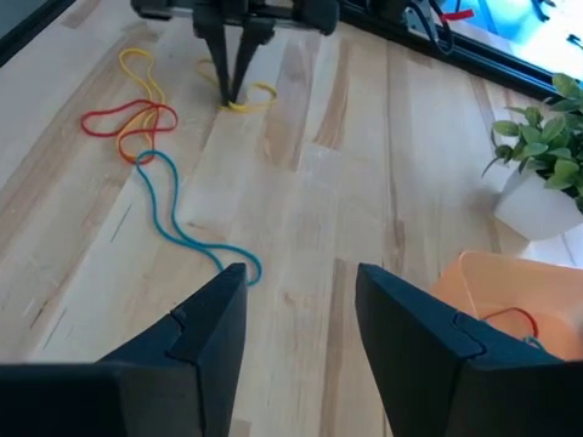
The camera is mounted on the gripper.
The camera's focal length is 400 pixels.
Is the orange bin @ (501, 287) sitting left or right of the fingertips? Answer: Right
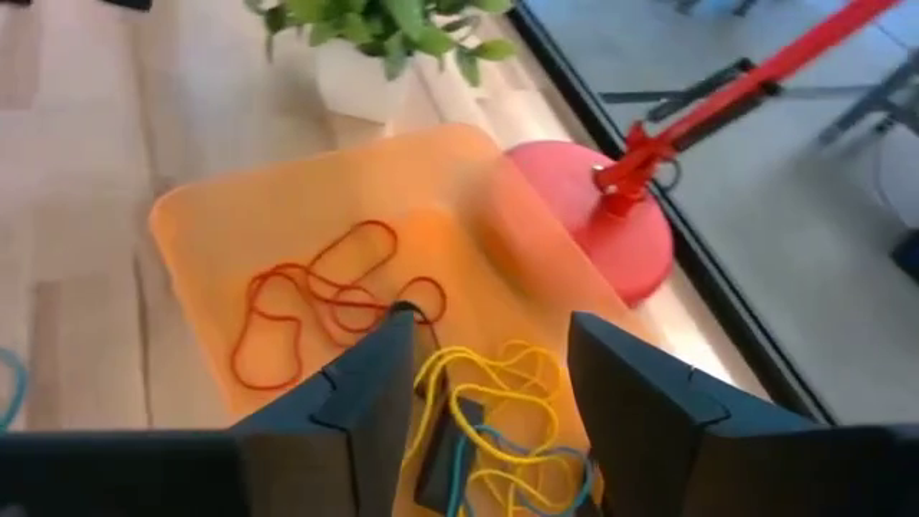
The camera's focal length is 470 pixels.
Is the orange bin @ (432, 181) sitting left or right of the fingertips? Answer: Left
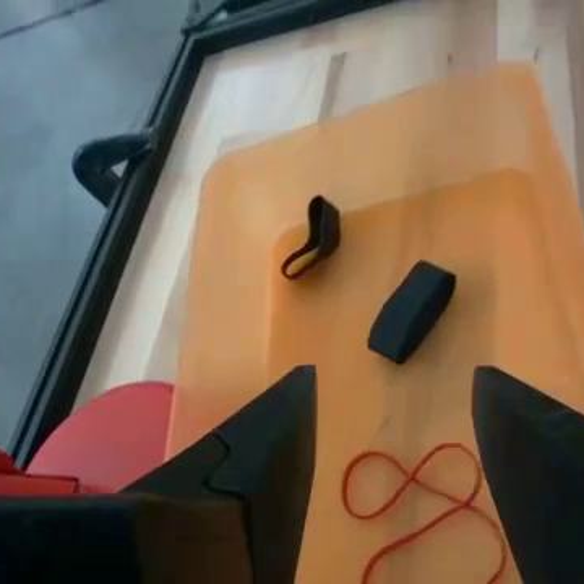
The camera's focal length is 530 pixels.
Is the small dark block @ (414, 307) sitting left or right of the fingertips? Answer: Right
